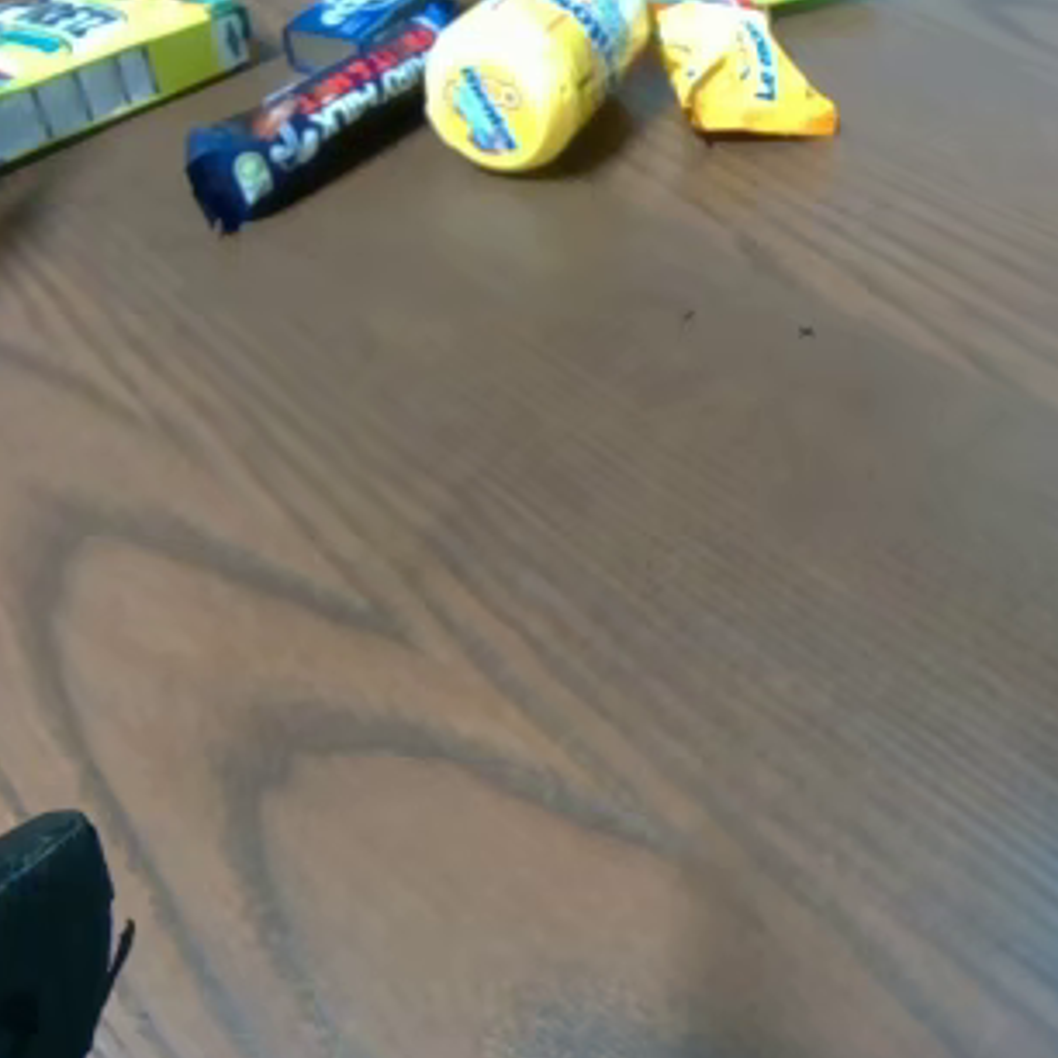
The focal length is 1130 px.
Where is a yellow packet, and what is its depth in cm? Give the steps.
Pixel: (741, 84)
Edge pixels: (745, 8), (745, 129)
Size in pixels = 129 - 8 = 121 px
Actual size ≈ 4.8 cm
Distance from the camera = focal length · actual size / size in pixels = 1130 · 4.8 / 121 = 44.8 cm
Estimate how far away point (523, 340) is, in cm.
35.3
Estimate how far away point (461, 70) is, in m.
0.390
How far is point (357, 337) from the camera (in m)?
0.355
